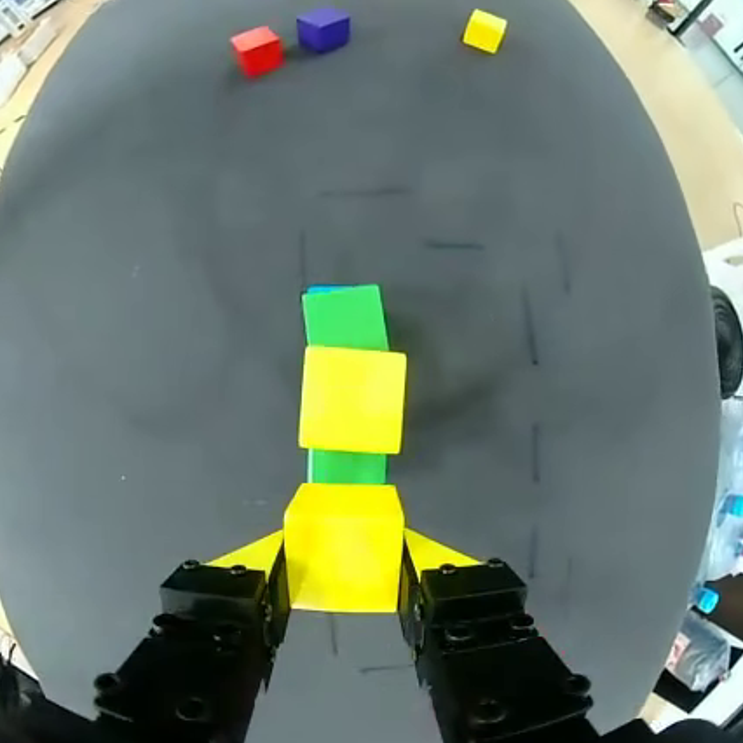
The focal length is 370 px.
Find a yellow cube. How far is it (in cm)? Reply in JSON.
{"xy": [351, 412], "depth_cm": 10.8}
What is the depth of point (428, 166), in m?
0.194
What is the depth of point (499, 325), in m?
0.196
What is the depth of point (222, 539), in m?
0.196
